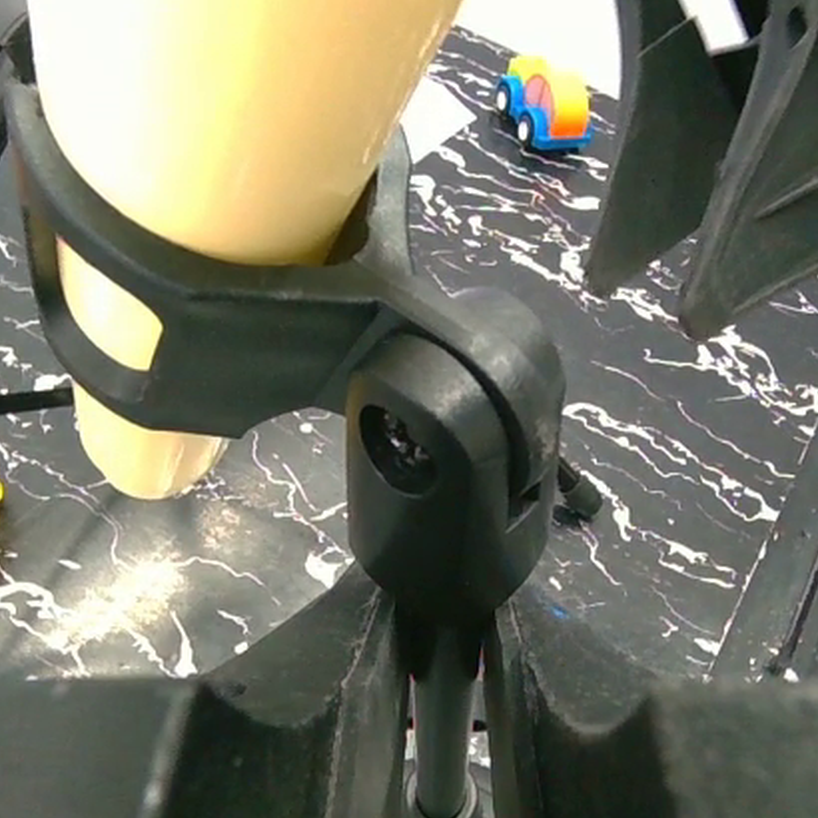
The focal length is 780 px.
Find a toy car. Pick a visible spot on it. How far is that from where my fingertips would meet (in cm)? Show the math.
Where the fingertips would meet: at (446, 545), depth ≈ 14.9 cm
Toy car: at (545, 104), depth ≈ 64.5 cm
Forward = object depth - fingertip depth = 64.5 - 14.9 = 49.6 cm
Right of the fingertips ≈ 7.6 cm
Down from the fingertips ≈ -30.4 cm
Total distance = √(forward² + right² + down²) = √(49.6² + 7.6² + (-30.4)²) = 58.7 cm
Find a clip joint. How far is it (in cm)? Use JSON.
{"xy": [441, 465], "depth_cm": 8.2}
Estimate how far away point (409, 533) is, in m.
0.092
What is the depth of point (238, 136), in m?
0.070
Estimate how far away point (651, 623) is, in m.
0.414
